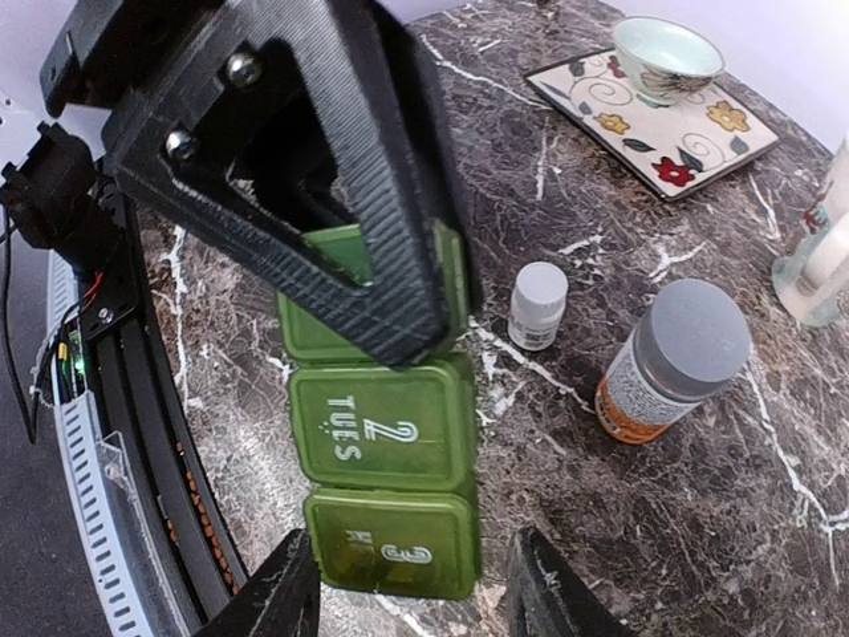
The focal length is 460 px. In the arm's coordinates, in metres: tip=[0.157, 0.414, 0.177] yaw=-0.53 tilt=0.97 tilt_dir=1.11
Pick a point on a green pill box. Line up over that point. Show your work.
Green pill box: at (411, 544)
Spot straight below the gripper: (414, 550)
Offset right in the image ≈ -0.001 m
Offset up in the image ≈ 0.001 m
Image right, in the arm's axes = (cos(yaw), sin(yaw)) = (cos(-0.53), sin(-0.53)) = (0.863, -0.506)
Image up, in the arm's axes = (-sin(yaw), cos(yaw)) = (0.506, 0.863)
Move = offset right × image right + offset up × image up = -0.001 × (0.863, -0.506) + 0.001 × (0.506, 0.863) = (0.000, 0.001) m
Target = tip + move = (0.157, 0.414) + (0.000, 0.001) = (0.157, 0.415) m
Length of the move = √(0.000² + 0.001²) = 0.001 m
Lined up to begin with (within 0.02 m)? 0.001 < 0.02, so yes
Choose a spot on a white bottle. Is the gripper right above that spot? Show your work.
White bottle: at (537, 304)
Spot straight below the gripper: (414, 550)
Offset right in the image ≈ 0.057 m
Offset up in the image ≈ 0.127 m
Image right, in the arm's axes = (cos(yaw), sin(yaw)) = (cos(-0.53), sin(-0.53)) = (0.863, -0.506)
Image up, in the arm's axes = (-sin(yaw), cos(yaw)) = (0.506, 0.863)
Move = offset right × image right + offset up × image up = 0.057 × (0.863, -0.506) + 0.127 × (0.506, 0.863) = (0.113, 0.081) m
Target = tip + move = (0.157, 0.414) + (0.113, 0.081) = (0.270, 0.495) m
Length of the move = √(0.113² + 0.081²) = 0.139 m
Lined up (within 0.02 m)? 0.139 ≥ 0.02, so no
